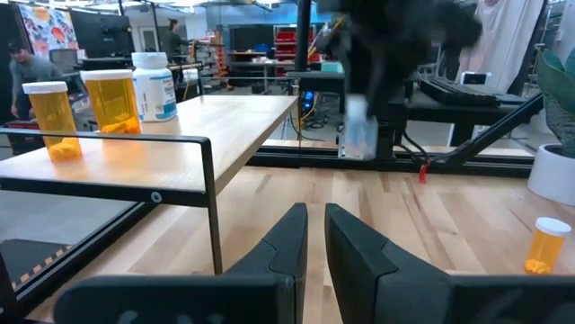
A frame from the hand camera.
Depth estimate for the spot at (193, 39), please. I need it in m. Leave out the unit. 4.278
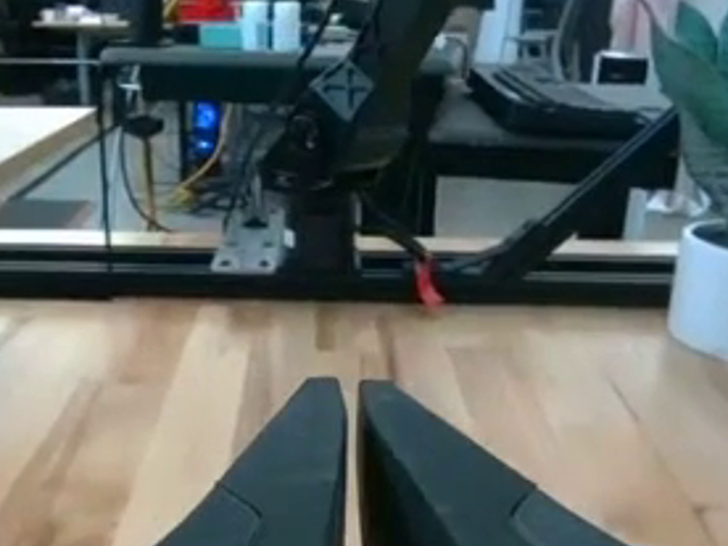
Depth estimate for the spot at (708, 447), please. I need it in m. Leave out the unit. 0.475
